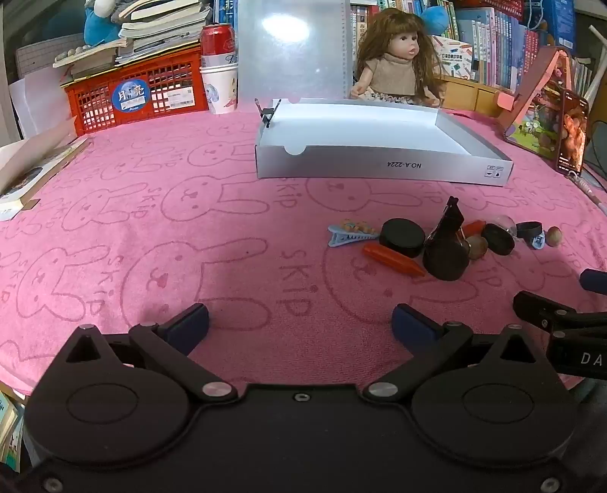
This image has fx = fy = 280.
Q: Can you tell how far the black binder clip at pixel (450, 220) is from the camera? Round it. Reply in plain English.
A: Relative to the camera, the black binder clip at pixel (450, 220) sits at a depth of 19 cm.
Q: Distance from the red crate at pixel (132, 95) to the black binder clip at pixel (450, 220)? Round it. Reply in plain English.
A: The black binder clip at pixel (450, 220) and the red crate at pixel (132, 95) sit about 66 cm from each other.
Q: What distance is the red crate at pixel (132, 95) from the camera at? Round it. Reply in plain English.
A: Along the camera's viewing axis, the red crate at pixel (132, 95) is 49 cm out.
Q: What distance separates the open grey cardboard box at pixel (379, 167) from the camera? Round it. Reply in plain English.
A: The photo places the open grey cardboard box at pixel (379, 167) at a depth of 27 cm.
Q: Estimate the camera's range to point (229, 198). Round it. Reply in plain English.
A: Measured from the camera, point (229, 198) is 25 cm away.
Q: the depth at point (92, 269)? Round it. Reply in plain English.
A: Measured from the camera, point (92, 269) is 18 cm away.
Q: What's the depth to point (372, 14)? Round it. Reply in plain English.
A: Point (372, 14) lies at roughly 45 cm from the camera.
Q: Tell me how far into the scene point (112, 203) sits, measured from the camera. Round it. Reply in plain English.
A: From the viewpoint of this photo, point (112, 203) is 25 cm away.
